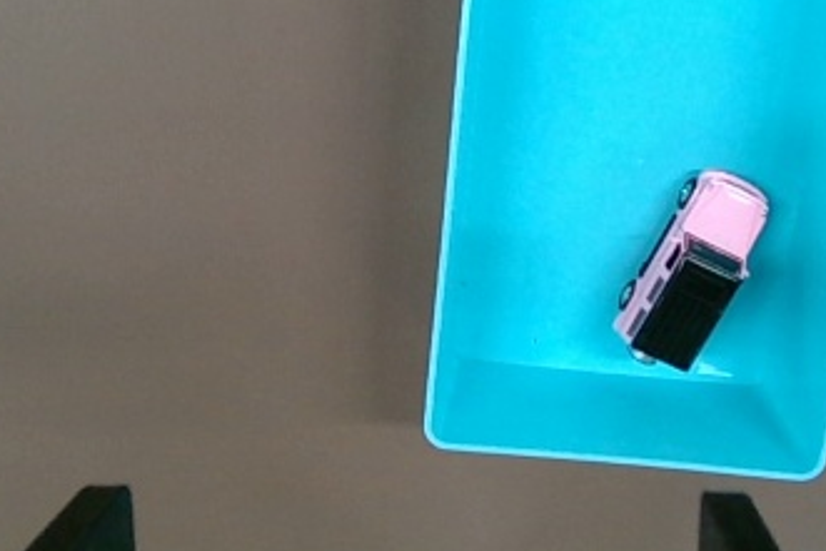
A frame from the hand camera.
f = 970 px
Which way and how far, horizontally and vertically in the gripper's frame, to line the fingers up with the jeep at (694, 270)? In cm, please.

14.0 cm right, 5.5 cm down.

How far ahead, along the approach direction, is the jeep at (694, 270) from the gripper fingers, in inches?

About 16.6 in.

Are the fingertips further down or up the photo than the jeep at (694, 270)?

Down.

